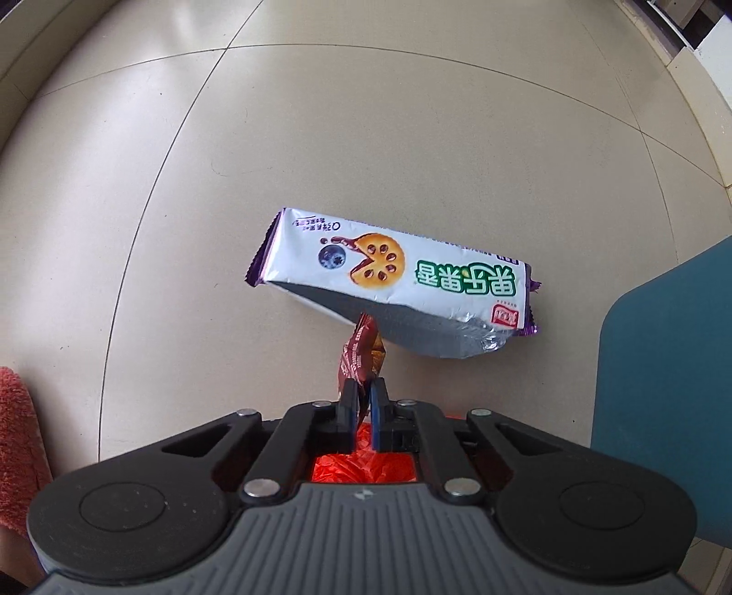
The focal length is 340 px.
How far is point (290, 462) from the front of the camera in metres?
0.068

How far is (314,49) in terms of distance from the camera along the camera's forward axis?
320 mm

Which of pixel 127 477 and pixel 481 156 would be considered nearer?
pixel 127 477

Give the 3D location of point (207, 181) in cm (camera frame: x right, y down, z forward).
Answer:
(-14.4, -11.1, 27.5)

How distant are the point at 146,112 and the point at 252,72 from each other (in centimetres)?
13.5

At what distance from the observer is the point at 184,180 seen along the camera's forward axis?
10.84 inches

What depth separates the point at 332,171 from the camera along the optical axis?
281mm

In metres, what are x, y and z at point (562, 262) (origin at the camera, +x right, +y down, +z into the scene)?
(0.179, -0.038, 0.272)

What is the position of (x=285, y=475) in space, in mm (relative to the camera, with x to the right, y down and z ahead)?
(-16, 35, 63)

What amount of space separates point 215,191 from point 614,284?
1.273 ft

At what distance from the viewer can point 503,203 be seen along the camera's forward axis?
282 millimetres

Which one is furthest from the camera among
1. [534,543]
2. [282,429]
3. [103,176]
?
[103,176]

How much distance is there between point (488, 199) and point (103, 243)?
370 mm

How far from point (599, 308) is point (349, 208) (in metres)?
0.245

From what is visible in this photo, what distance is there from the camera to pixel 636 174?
0.307 metres

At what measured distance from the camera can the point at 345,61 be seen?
0.315 m

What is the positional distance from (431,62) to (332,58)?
0.116m

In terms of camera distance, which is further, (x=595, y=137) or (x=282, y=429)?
(x=595, y=137)

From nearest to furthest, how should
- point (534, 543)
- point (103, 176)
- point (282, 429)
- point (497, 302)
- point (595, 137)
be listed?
point (534, 543)
point (282, 429)
point (497, 302)
point (103, 176)
point (595, 137)

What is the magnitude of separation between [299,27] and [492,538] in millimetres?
502

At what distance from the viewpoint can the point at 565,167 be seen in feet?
0.976

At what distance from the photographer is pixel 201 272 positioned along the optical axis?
0.257 m

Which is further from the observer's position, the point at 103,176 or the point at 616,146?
the point at 616,146
